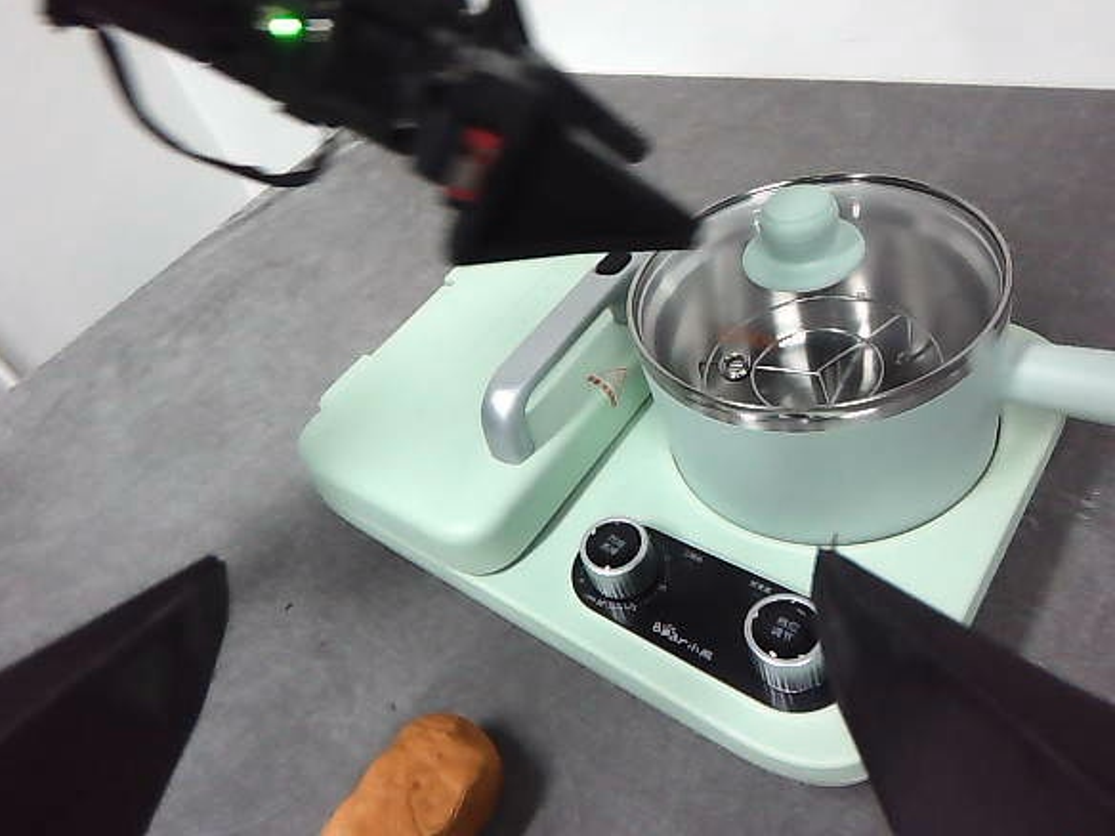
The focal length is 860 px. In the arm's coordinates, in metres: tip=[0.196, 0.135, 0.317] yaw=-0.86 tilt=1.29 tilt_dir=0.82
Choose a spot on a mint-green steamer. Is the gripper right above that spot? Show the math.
Mint-green steamer: at (848, 438)
Spot straight below the gripper: below the image
Offset right in the image ≈ 0.076 m
Offset up in the image ≈ 0.169 m
Image right, in the arm's axes = (cos(yaw), sin(yaw)) = (cos(-0.86), sin(-0.86)) = (0.652, -0.758)
Image up, in the arm's axes = (-sin(yaw), cos(yaw)) = (0.758, 0.652)
Move = offset right * image right + offset up * image up = 0.076 * (0.652, -0.758) + 0.169 * (0.758, 0.652) = (0.178, 0.053) m
Goal = tip + move = (0.196, 0.135) + (0.178, 0.053) = (0.374, 0.188) m
Length of the move = sqrt(0.178^2 + 0.053^2) = 0.186 m
Lined up (within 0.02 m)? 0.186 >= 0.02, so no
